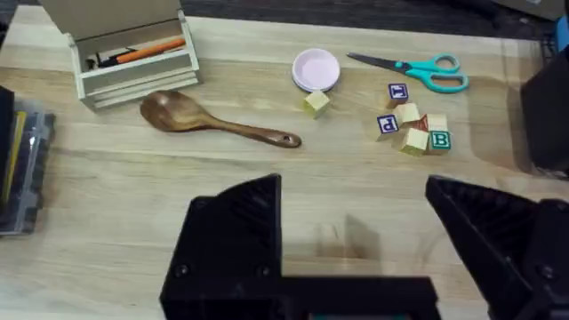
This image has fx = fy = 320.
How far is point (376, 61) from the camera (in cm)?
57.2
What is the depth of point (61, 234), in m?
0.463
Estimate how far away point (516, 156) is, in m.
0.524
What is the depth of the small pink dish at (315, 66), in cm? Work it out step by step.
Actual span ≈ 8.0 cm
Edges: (292, 69), (340, 69)
Span in pixels = 340 - 292 = 48 px
Distance = focal length * actual span / span in pixels = 320 * 8.0 / 48 = 53.3 cm
